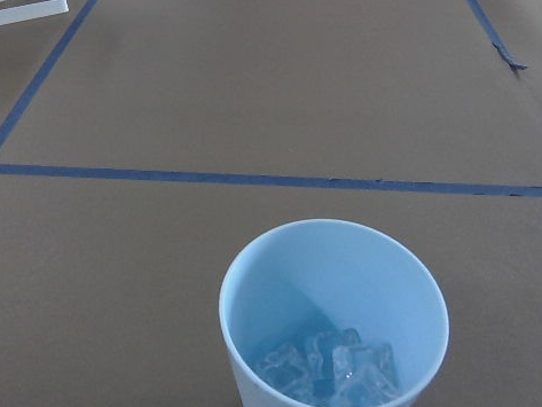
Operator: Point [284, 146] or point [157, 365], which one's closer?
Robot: point [157, 365]
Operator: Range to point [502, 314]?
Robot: 281 millimetres
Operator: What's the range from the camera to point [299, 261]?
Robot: 219 millimetres
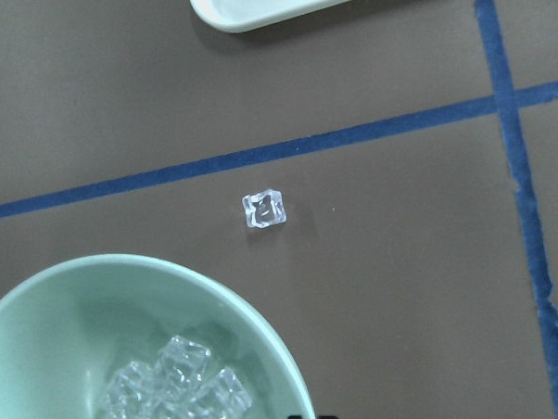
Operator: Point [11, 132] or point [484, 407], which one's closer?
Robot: point [484, 407]
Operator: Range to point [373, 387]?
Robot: 236 millimetres
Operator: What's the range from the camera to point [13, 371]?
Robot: 183 millimetres
